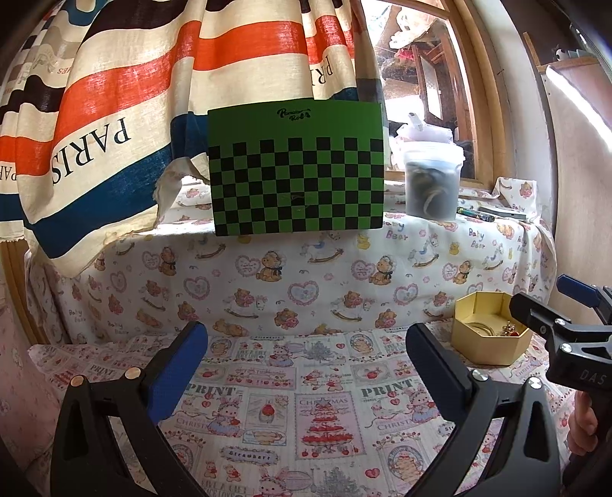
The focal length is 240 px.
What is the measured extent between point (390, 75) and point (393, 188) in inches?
52.37

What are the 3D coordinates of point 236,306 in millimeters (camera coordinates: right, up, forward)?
(-83, -62, 274)

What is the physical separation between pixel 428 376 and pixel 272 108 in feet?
0.76

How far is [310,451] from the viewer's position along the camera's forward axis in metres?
0.13

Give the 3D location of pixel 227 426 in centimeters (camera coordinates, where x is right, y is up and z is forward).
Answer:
(-6.5, -14.5, 15.2)

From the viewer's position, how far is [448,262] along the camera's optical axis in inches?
10.76

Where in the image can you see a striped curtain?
[114, 114]

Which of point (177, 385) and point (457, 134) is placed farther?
point (457, 134)

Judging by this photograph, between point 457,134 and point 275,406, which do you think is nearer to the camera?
point 275,406

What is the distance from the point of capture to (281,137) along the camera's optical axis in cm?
19.8

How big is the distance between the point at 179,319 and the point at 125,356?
104mm

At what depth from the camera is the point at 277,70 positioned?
259 millimetres

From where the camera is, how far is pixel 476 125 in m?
0.36

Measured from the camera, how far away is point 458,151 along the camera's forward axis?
240 mm

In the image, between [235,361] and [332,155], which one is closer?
[332,155]

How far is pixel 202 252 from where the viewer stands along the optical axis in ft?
0.83

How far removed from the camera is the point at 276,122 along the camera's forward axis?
0.631ft

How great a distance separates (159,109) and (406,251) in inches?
14.39

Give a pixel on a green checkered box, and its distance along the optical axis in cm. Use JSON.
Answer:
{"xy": [296, 168], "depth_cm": 20.9}
